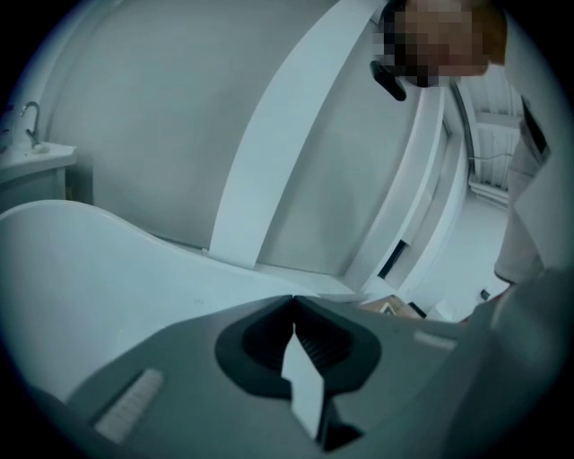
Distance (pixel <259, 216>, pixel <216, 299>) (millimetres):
426
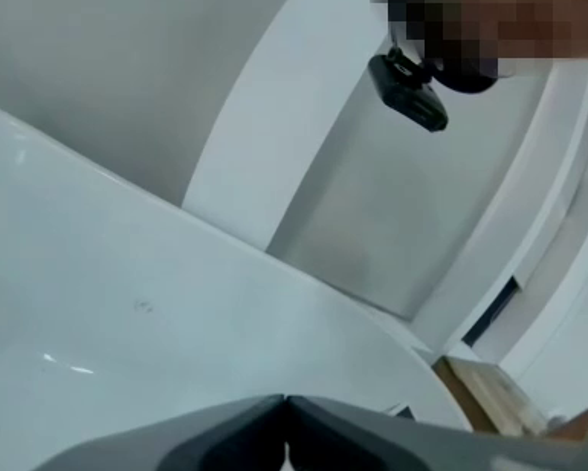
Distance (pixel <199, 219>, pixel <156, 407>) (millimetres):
440
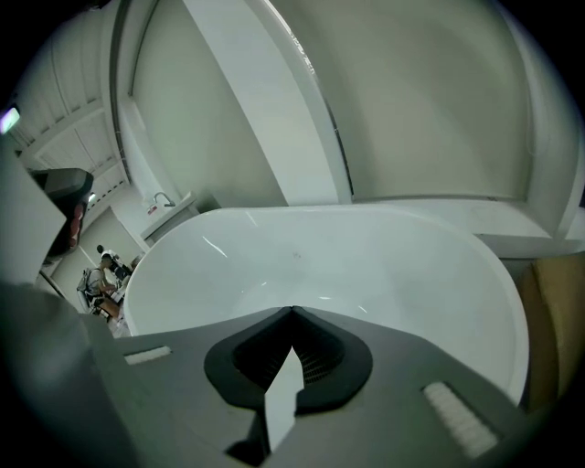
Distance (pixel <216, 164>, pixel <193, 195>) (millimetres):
342
